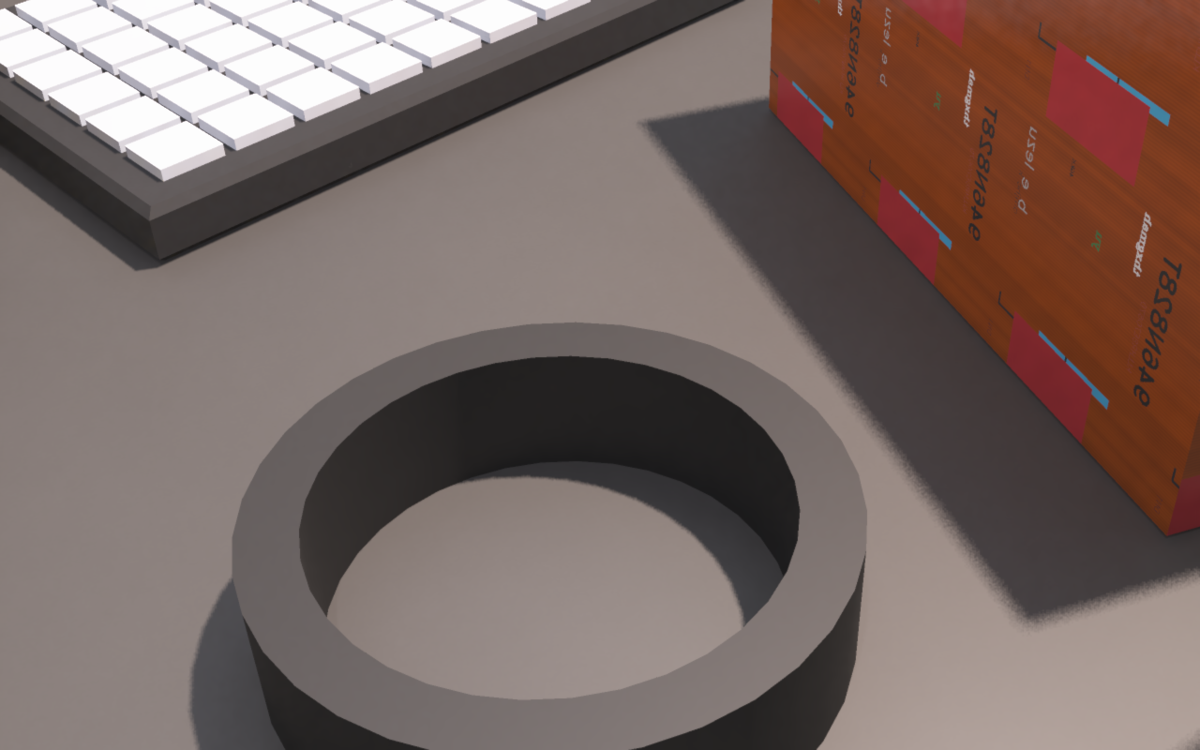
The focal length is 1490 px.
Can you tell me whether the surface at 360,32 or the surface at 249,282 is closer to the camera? the surface at 249,282
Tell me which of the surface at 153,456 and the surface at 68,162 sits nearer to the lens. the surface at 153,456
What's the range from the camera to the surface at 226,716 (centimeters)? 22.8 cm
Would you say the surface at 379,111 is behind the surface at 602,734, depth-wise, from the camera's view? yes
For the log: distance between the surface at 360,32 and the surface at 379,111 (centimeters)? 3.8 cm
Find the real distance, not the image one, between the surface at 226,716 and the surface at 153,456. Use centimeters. 6.8 cm
